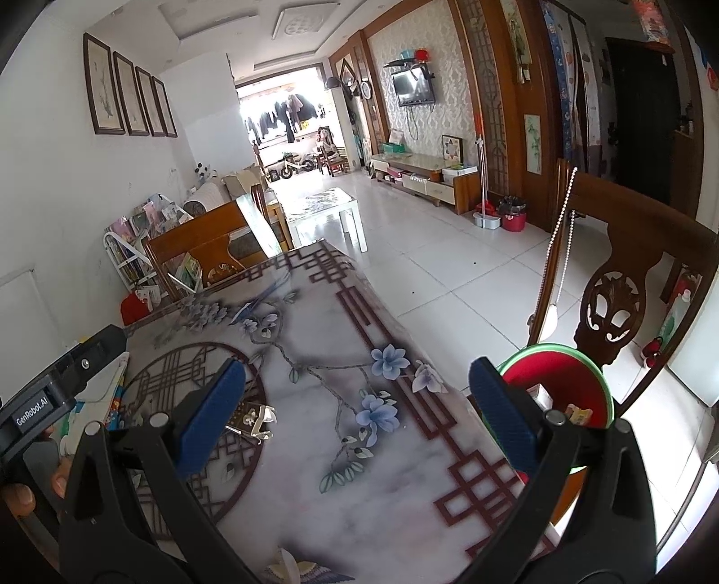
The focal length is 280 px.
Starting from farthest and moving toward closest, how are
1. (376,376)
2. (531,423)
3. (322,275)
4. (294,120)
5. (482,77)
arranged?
1. (294,120)
2. (482,77)
3. (322,275)
4. (376,376)
5. (531,423)

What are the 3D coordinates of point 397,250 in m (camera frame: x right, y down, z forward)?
(0.316, -0.246, 2.143)

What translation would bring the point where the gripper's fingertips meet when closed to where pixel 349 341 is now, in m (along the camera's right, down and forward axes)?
(-0.014, 0.060, 0.315)

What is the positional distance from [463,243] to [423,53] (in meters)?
2.086

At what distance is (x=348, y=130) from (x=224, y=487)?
5149mm

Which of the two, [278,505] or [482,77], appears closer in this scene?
[278,505]

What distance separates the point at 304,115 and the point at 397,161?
9.097ft

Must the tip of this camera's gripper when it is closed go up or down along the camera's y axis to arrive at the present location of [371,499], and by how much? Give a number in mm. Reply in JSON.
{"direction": "down", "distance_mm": 202}

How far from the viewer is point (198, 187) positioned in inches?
112.83

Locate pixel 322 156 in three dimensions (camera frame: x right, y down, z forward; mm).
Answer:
(-676, -2421, 4939)

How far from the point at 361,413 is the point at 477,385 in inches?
10.59

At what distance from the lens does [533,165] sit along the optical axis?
172.6 centimetres

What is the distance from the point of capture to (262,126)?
4508 millimetres

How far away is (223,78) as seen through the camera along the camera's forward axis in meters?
2.436

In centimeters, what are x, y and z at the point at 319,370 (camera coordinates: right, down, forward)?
(-5.9, 13.7, 40.8)

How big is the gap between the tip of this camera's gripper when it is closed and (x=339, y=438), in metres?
0.240

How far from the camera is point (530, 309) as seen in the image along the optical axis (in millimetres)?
1320

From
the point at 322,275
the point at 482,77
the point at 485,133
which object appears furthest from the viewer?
the point at 485,133

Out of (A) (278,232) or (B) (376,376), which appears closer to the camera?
(B) (376,376)

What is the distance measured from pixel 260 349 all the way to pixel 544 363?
0.528 meters

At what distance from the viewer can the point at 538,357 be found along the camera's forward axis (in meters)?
0.410

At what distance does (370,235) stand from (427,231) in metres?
0.515

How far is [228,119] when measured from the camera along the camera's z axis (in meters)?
2.872

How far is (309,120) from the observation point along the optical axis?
469.6 centimetres

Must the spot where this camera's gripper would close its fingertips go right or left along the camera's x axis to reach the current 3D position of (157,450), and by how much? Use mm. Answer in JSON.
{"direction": "left", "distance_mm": 57}

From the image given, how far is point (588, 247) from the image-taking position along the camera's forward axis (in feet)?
5.176

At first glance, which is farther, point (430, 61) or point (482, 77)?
point (430, 61)
